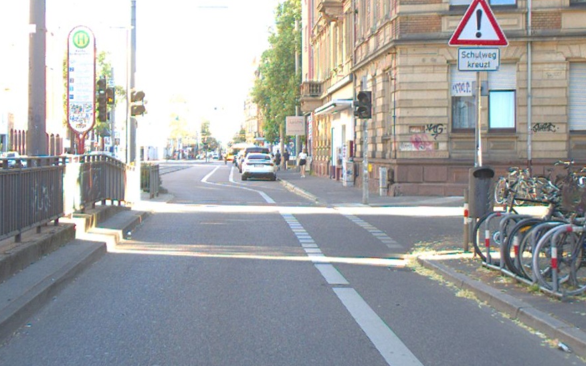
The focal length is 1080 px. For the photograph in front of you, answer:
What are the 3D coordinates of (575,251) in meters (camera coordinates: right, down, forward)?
(2.95, 0.68, 11.37)

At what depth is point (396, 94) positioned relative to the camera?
35.0 metres

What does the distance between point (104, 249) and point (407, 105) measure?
20.0 metres

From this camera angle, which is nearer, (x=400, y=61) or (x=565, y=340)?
(x=565, y=340)

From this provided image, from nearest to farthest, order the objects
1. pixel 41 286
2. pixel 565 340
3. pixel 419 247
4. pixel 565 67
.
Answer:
pixel 565 340 → pixel 41 286 → pixel 419 247 → pixel 565 67

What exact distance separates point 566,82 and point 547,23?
1.83 m

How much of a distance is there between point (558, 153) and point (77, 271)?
23283mm

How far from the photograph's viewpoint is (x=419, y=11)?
112 feet

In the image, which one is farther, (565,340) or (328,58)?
(328,58)

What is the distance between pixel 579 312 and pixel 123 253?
7.85m

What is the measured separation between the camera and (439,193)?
3404cm

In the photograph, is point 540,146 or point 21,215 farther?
point 540,146

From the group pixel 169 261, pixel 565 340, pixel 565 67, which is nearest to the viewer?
pixel 565 340

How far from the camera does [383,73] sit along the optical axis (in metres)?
38.1

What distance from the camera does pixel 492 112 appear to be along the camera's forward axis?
34.5m

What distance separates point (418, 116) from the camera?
112ft

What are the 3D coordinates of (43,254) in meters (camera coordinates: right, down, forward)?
(-3.08, 0.84, 13.30)

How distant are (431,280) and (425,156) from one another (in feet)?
68.4

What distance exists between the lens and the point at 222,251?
16843mm

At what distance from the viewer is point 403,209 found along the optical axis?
1104 inches

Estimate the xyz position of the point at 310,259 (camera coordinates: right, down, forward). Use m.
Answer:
(0.25, 1.07, 15.95)

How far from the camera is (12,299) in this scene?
996 cm

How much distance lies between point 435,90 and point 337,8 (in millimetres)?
17745
